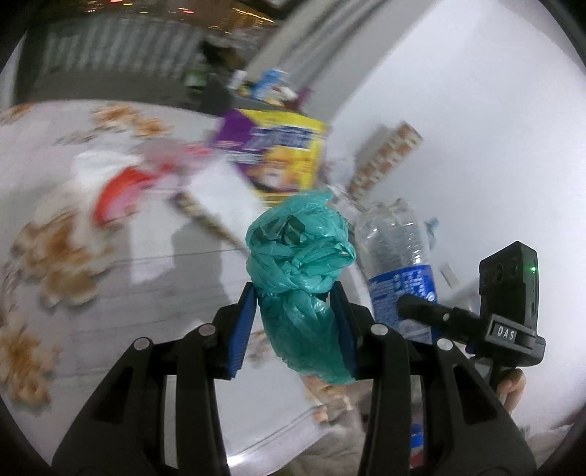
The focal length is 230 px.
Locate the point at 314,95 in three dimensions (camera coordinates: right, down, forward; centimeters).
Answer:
(13.9, -92.6, 131.1)

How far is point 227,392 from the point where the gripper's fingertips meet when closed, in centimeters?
12.5

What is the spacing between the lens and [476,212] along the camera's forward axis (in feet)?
3.888

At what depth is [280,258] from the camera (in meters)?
0.109

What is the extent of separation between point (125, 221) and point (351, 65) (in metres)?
1.473

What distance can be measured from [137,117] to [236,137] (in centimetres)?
20.8

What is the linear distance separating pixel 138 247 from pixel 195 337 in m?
0.177

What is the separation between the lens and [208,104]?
3.183 ft

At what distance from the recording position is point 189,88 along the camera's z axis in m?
1.597

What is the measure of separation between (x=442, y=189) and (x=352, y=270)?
4.618 feet

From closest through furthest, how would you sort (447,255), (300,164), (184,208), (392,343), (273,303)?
(392,343)
(273,303)
(184,208)
(300,164)
(447,255)

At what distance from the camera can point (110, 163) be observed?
0.727 ft

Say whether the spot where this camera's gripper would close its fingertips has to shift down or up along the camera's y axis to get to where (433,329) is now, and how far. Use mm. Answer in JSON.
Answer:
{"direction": "down", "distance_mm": 45}

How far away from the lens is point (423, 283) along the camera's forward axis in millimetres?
170

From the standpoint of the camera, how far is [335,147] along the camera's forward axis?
1.511 meters

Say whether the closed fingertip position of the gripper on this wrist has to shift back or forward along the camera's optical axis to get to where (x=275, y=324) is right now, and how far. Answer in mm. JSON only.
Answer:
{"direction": "back", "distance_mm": 26}

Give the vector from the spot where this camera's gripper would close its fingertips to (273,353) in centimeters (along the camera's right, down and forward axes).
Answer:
(-2.1, 9.0, 7.8)

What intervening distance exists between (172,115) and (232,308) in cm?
42.9

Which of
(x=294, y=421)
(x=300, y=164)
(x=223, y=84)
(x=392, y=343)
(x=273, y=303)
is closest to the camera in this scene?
(x=392, y=343)

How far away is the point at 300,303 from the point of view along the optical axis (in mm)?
102

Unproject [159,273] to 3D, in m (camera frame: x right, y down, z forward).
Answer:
(-0.135, 0.040, 0.193)

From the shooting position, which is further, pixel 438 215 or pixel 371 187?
pixel 371 187

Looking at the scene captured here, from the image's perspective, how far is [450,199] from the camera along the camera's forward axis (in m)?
1.308

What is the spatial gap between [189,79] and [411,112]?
1982 mm

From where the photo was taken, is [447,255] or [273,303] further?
[447,255]

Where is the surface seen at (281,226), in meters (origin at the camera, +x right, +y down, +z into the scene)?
(-0.006, -0.003, 0.113)

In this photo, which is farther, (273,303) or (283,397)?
(283,397)
